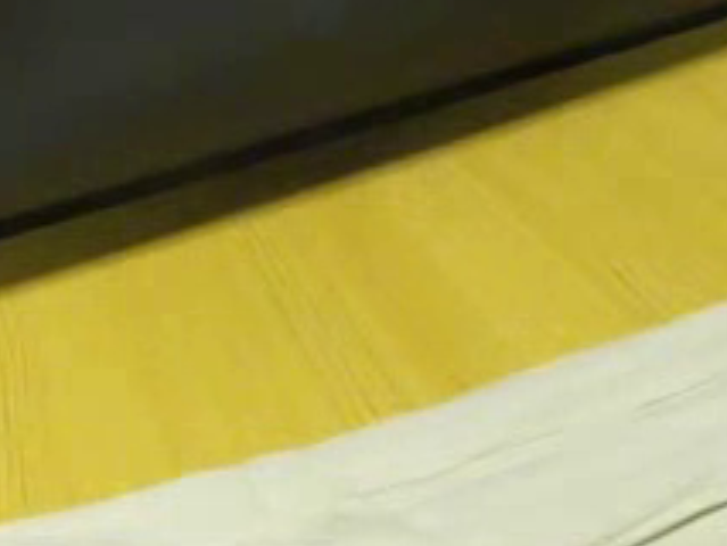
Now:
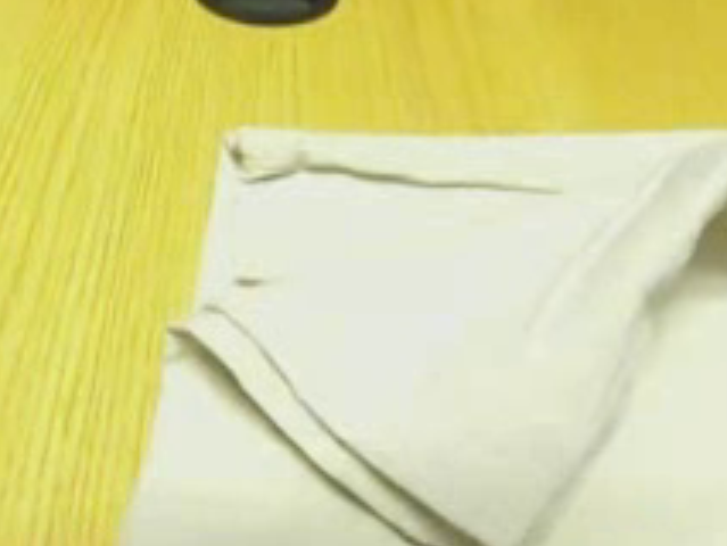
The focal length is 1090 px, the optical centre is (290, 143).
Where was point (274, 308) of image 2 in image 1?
out of view
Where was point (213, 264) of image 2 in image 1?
out of view
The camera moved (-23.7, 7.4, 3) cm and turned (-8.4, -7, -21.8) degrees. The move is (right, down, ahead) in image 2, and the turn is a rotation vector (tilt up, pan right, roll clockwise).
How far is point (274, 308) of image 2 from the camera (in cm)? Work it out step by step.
In image 1: out of view, so can't triangulate
Depth by eye ~ 24.5 cm
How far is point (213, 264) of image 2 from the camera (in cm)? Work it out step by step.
In image 1: out of view, so can't triangulate
Depth by eye ~ 27.5 cm
